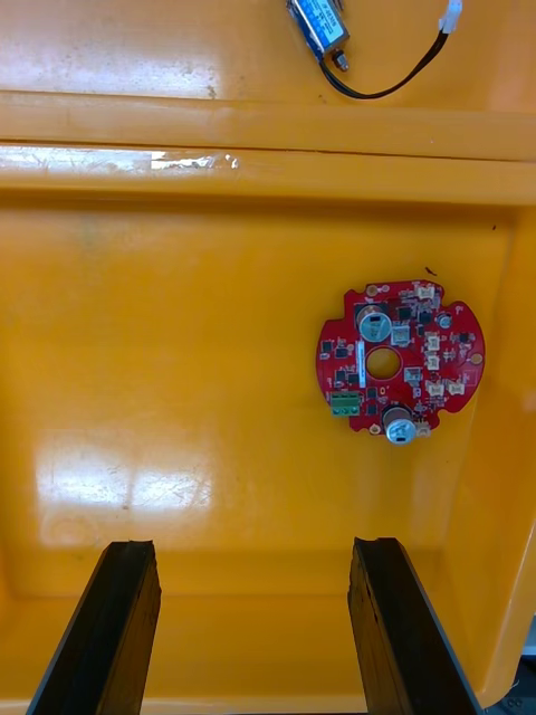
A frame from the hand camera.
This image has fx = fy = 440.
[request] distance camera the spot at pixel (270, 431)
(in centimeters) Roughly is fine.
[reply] 27 cm.
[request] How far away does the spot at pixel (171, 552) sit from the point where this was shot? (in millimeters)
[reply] 297 mm.
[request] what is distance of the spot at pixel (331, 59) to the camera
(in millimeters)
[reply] 201 mm.
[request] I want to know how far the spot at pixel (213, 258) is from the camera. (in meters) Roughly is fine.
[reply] 0.23 m.
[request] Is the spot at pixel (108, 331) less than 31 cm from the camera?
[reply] Yes.
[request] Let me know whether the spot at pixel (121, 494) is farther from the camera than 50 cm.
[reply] No.
